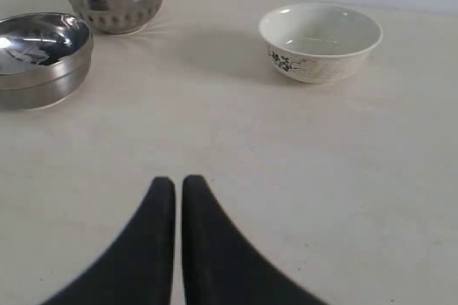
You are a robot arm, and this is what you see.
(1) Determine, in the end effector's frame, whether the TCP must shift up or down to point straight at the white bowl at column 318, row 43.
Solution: down
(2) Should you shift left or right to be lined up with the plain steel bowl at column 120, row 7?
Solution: left
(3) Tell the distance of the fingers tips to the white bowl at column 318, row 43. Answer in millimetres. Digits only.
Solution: 438
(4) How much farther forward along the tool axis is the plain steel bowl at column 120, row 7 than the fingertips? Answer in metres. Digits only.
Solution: 0.440
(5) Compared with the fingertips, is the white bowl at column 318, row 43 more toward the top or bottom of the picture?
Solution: top
